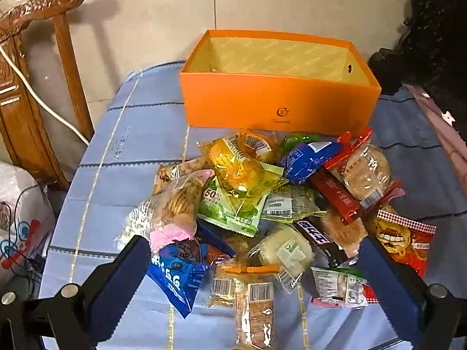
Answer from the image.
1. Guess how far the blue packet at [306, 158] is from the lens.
12.8 inches
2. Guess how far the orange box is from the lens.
14.9 inches
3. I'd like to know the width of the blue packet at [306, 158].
1.6 inches
